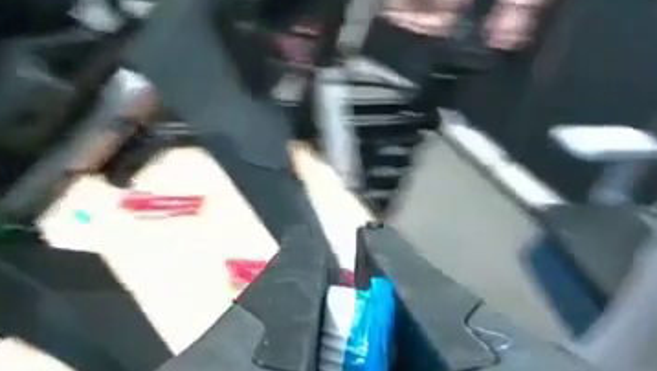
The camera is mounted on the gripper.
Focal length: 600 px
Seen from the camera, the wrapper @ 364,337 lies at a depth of 8.2 centimetres.
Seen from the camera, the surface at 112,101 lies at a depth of 15.6 centimetres.
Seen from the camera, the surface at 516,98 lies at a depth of 274.0 centimetres.
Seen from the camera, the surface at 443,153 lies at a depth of 289.8 centimetres.
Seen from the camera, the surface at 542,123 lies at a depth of 264.6 centimetres.
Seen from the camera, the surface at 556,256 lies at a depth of 131.5 centimetres.
